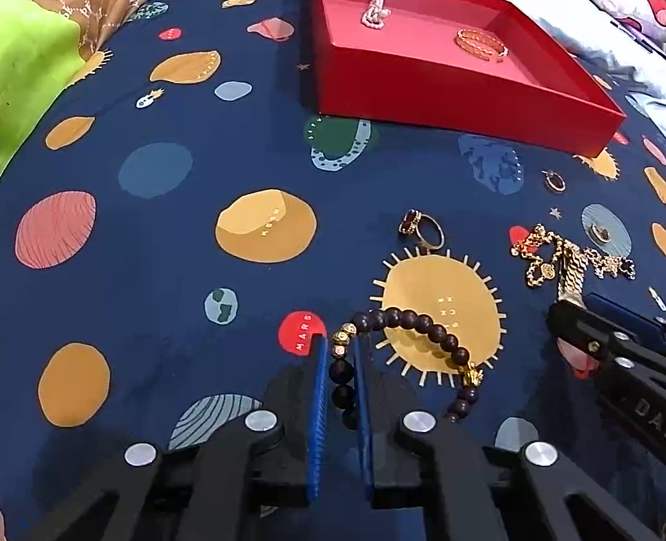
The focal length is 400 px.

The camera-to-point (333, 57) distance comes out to 19.4 cm.
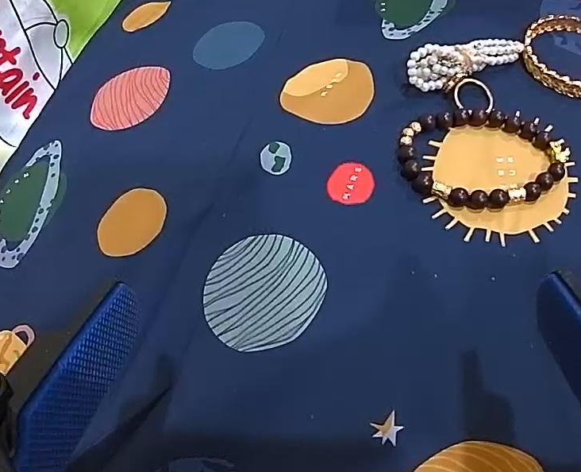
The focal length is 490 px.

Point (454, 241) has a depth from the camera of 18.0 cm.
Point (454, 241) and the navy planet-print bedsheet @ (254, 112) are 11.1 cm apart.
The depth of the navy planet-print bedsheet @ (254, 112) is 22.6 cm.
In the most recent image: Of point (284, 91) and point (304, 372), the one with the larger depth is point (284, 91).
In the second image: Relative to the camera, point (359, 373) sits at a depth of 16.4 cm.
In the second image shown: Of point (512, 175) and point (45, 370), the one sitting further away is point (512, 175).
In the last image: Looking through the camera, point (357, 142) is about 20.9 cm away.
